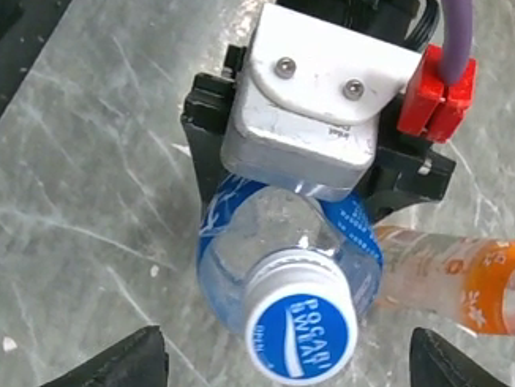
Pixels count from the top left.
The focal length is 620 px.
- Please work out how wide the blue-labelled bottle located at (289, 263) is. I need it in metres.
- Around 0.060 metres across.
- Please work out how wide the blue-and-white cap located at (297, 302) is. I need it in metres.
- Around 0.028 metres across.
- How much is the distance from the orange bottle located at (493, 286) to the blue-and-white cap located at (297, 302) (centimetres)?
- Close to 22.7 centimetres.
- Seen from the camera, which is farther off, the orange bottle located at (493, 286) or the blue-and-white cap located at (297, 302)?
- Looks like the orange bottle.
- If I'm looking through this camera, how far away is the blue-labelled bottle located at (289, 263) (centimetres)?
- Around 16.4 centimetres.
